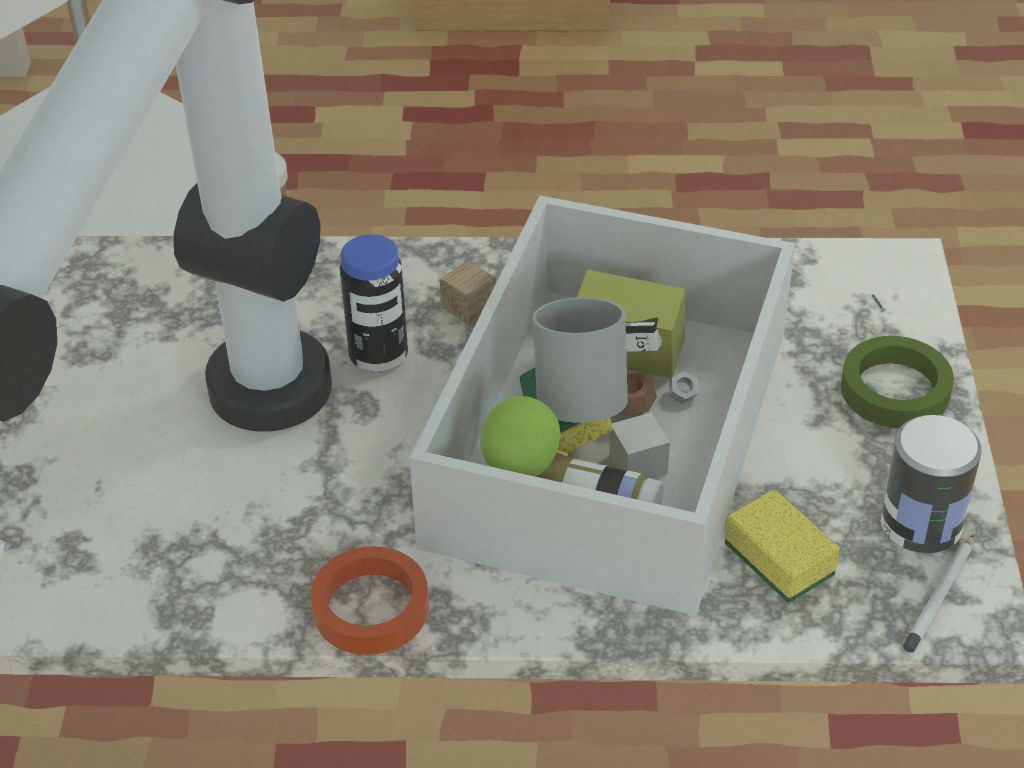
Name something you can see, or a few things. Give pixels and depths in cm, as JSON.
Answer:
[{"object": "block", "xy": [466, 291], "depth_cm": 181.0}, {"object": "nut", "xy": [639, 394], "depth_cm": 169.9}]

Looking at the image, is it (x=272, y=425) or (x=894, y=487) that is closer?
(x=894, y=487)

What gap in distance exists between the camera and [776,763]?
2308mm

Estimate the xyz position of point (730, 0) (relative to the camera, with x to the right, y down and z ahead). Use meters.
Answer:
(0.442, -0.775, 3.609)

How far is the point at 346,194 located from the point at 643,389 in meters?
1.56

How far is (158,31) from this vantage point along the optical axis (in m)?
1.34

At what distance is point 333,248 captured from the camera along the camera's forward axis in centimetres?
192.6

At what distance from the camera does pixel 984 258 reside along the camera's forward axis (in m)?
3.02

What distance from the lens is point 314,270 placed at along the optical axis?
1900 mm

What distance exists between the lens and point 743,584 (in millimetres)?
1585

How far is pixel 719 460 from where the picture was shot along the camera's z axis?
152.9 cm

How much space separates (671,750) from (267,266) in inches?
40.76

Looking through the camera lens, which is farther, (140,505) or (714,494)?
(140,505)

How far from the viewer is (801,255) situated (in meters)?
1.91

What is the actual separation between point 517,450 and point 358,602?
0.20 metres

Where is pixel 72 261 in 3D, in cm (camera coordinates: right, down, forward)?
(-47.2, -13.2, 191.7)

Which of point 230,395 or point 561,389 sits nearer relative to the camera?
point 561,389

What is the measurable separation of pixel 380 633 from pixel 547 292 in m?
0.49
